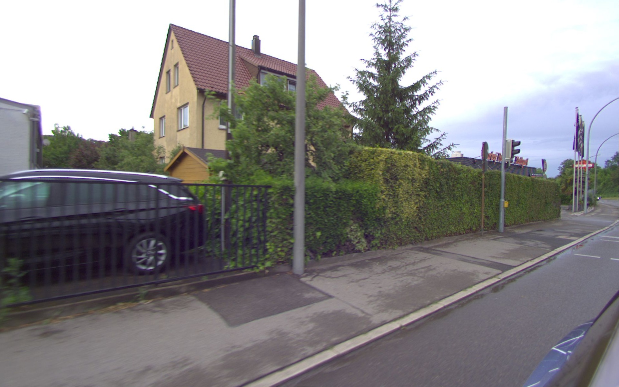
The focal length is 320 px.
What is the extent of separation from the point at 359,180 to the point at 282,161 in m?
2.05

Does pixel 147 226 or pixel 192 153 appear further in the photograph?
pixel 192 153

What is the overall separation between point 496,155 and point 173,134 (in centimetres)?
2962

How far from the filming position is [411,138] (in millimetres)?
12380

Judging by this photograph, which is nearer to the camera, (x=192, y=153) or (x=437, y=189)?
(x=437, y=189)

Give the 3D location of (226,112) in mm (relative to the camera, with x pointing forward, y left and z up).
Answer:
(5438, 1335, 1259)

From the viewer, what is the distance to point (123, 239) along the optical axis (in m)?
4.47

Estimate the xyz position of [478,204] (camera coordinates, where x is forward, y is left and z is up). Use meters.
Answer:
(10.09, -5.46, -0.45)

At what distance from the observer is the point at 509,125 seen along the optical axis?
11.1m

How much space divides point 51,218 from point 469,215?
990 cm

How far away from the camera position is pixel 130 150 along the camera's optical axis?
14005mm

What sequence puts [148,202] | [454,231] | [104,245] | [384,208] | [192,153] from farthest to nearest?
[192,153] > [454,231] > [384,208] > [148,202] > [104,245]

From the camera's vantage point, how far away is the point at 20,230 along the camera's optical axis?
3.19 m

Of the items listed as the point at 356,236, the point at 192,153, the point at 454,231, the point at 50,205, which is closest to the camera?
the point at 50,205

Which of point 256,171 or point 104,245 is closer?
point 104,245

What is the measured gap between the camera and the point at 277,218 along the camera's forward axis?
505 cm

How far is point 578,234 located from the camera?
1104 centimetres

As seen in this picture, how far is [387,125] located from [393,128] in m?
0.76

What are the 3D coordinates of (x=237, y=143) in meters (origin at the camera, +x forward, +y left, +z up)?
(6.81, 1.44, 0.95)

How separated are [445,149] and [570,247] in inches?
191

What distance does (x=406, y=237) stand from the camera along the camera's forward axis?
7.48 metres

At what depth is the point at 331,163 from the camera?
21.2ft

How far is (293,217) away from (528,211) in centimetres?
1287
